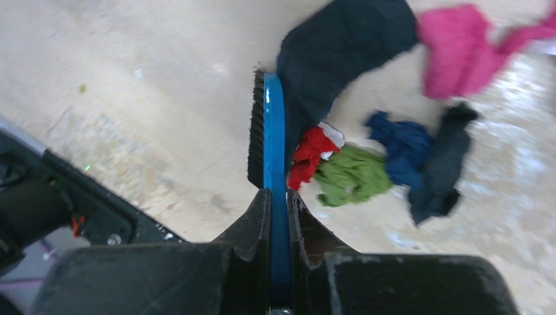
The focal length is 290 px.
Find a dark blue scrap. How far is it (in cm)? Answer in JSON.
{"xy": [406, 140], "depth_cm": 18.6}
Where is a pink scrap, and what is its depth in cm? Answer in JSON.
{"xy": [466, 59], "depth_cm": 15.4}
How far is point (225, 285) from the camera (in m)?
0.032
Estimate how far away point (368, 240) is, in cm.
23.8
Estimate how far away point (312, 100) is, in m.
0.182
